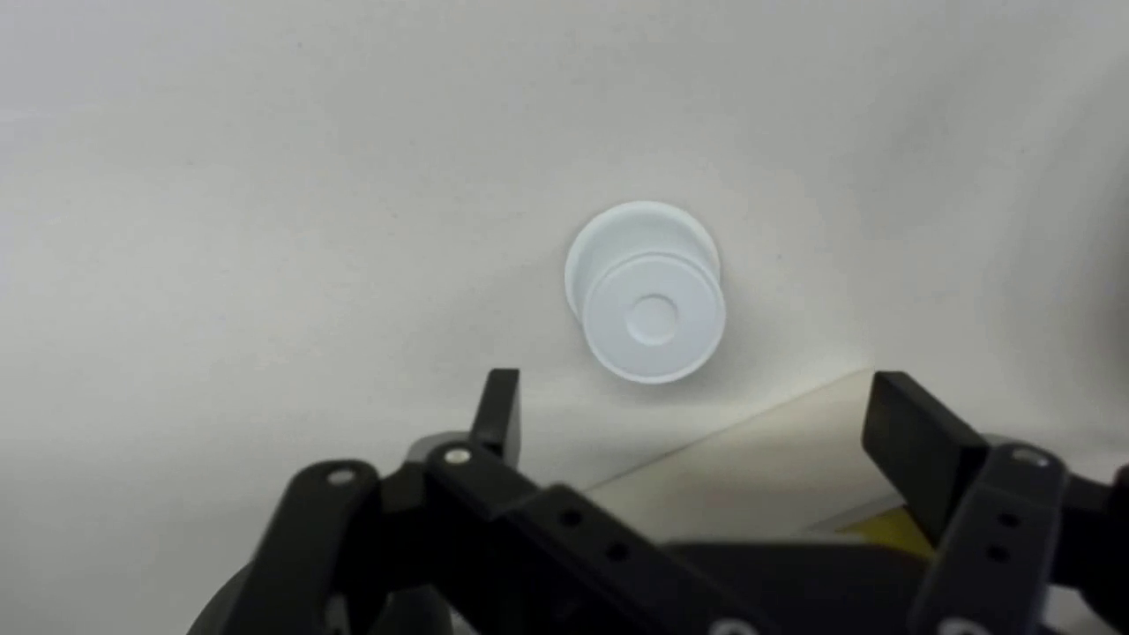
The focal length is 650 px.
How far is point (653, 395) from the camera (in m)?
0.23
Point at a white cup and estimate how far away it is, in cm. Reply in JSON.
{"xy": [640, 265], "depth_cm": 19.6}
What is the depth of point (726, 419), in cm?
22.7
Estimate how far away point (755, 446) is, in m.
0.22
